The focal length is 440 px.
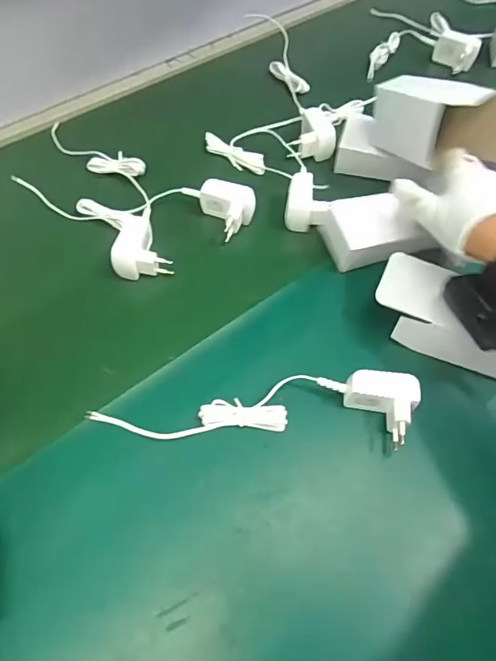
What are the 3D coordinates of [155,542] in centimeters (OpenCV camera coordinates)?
(-7.4, 16.9, 35.2)

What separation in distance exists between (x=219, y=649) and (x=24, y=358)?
29.9cm

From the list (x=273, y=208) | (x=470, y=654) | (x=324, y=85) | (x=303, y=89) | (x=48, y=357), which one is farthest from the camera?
(x=324, y=85)

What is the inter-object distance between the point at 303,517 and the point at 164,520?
11.4 cm

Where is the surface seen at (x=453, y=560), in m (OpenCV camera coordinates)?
(0.162, 0.181, 0.346)

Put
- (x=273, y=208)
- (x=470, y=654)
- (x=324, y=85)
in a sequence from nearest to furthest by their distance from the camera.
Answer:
(x=470, y=654) → (x=273, y=208) → (x=324, y=85)

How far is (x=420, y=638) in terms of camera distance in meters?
0.319

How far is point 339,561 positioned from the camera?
0.346 meters

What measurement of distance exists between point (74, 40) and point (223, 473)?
0.566 m

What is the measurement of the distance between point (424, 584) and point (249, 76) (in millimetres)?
783

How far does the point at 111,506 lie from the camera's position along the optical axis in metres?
0.359

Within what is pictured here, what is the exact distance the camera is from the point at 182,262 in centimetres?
48.3

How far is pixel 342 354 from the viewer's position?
1.413 feet

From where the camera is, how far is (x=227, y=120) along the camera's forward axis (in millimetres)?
808

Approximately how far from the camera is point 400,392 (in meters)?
0.372

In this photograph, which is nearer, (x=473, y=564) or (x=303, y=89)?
(x=473, y=564)

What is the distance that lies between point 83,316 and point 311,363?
237 mm

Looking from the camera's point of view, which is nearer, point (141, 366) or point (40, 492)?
point (40, 492)

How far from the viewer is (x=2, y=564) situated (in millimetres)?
329

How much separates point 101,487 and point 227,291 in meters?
0.233

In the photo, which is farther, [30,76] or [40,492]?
[30,76]

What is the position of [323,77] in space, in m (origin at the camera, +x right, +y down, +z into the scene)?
(0.127, -0.427, 0.743)

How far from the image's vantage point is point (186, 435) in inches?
15.08
